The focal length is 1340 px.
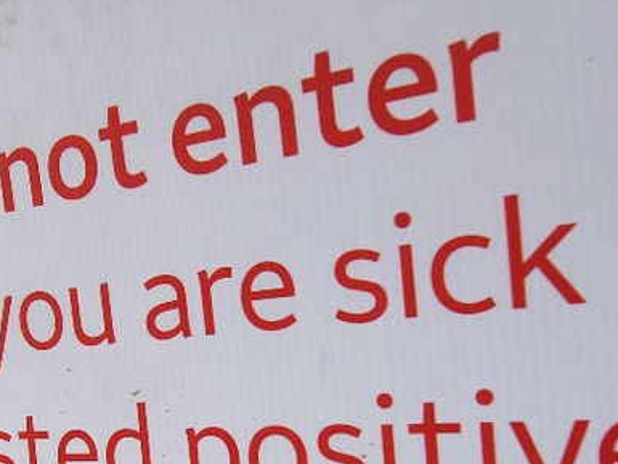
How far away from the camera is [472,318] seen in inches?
47.0

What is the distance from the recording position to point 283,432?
1271mm

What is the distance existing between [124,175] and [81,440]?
0.93ft

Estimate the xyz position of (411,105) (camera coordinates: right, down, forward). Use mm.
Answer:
(88, -111, 1209)

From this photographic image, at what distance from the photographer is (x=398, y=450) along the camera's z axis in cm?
121

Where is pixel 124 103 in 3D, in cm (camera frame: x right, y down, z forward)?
(-19, -13, 135)

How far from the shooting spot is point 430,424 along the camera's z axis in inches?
47.2

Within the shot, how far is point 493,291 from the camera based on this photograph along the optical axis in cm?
118

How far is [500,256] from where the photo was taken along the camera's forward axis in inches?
46.2

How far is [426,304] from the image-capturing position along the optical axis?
1207mm

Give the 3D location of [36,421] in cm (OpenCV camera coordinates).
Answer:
(-29, 20, 140)

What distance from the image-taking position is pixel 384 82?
122cm

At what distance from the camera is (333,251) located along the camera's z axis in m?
1.25
